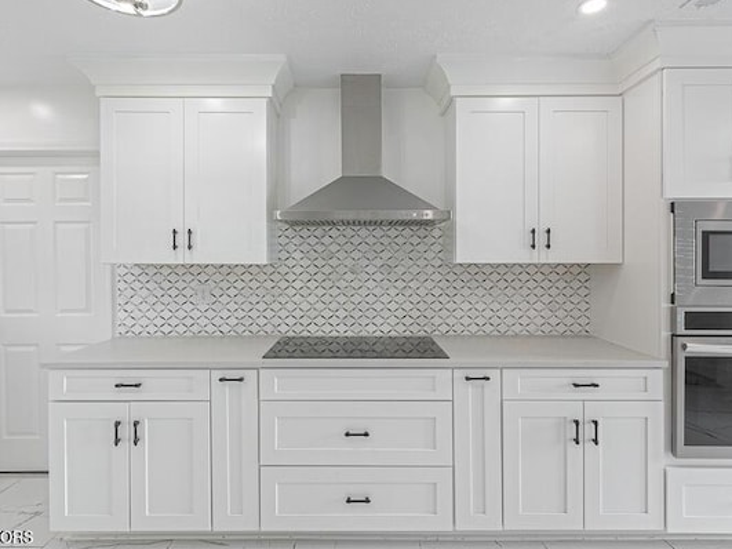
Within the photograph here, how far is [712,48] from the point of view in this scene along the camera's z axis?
227cm

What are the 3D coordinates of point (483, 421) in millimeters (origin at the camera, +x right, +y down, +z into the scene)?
(540, 678, 2316)

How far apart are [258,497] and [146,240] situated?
1.41 metres

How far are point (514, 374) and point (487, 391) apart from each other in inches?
5.9

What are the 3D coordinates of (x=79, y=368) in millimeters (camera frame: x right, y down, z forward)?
(-1319, 434, 2254)

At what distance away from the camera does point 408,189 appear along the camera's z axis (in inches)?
118

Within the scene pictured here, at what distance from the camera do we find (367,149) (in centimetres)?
283

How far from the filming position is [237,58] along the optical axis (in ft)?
8.20

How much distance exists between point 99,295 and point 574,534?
291 cm

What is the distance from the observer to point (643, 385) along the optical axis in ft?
7.57

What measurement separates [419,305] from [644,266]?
3.89 feet

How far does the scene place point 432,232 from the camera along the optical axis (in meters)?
3.00

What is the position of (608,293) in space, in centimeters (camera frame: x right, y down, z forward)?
(134, 10, 278)

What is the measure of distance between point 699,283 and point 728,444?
743 mm

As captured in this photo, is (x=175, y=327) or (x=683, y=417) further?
(x=175, y=327)

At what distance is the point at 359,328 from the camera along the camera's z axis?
2982mm

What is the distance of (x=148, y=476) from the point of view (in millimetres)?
2274

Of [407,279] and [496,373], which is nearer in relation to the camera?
[496,373]

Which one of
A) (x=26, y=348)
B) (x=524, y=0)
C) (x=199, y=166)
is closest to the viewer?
(x=524, y=0)

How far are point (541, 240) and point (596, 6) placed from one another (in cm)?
110

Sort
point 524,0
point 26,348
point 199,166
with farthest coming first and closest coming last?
1. point 26,348
2. point 199,166
3. point 524,0

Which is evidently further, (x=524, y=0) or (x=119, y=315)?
(x=119, y=315)

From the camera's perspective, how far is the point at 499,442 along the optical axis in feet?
7.60
